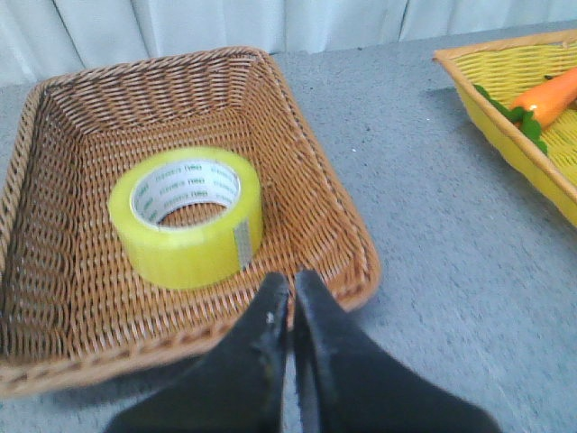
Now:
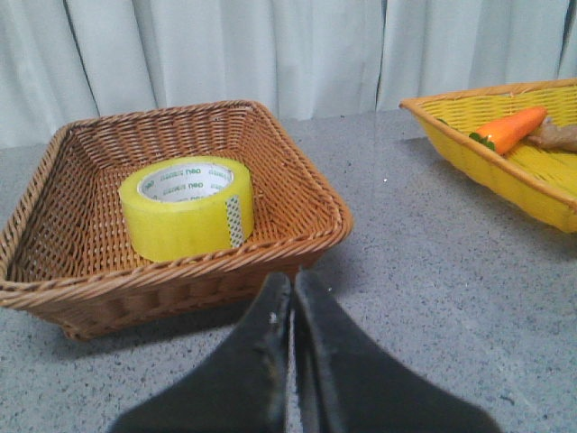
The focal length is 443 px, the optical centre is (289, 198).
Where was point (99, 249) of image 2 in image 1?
[93, 260]
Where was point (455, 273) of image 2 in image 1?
[484, 300]
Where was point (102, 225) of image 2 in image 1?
[93, 222]
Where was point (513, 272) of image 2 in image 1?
[546, 301]
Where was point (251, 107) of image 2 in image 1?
[256, 59]
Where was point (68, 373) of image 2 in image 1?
[72, 428]
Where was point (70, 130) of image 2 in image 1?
[45, 91]
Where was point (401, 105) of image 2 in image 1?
[435, 59]
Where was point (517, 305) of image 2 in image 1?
[548, 347]
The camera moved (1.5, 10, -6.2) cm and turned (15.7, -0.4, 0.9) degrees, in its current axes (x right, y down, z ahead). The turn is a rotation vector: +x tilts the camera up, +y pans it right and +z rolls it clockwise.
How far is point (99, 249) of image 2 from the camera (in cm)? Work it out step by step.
In image 1: (93, 260)
Lens distortion: small
With the camera's turn undone = (93, 260) rotated by (-15.7, 0.4, -0.9) degrees = (83, 395)
Shift in y = 395 - 249 = 146 px
Pixels from centre = 395 - 198 = 197 px
Depth = (focal length * move down - pixels from centre * move ahead) / shift = (443 * 10 - 197 * (-6.2)) / 146 = (4430 - (-1221.4)) / 146 = 5651.4 / 146 = 38.7 cm
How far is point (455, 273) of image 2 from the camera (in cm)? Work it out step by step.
In image 1: (484, 300)
Lens distortion: small
With the camera's turn undone = (484, 300) rotated by (-15.7, 0.4, -0.9) degrees = (512, 437)
Shift in y = 437 - 273 = 164 px
Pixels from centre = 437 - 198 = 239 px
Depth = (focal length * move down - pixels from centre * move ahead) / shift = (443 * 10 - 239 * (-6.2)) / 164 = (4430 - (-1481.8)) / 164 = 5911.8 / 164 = 36.0 cm
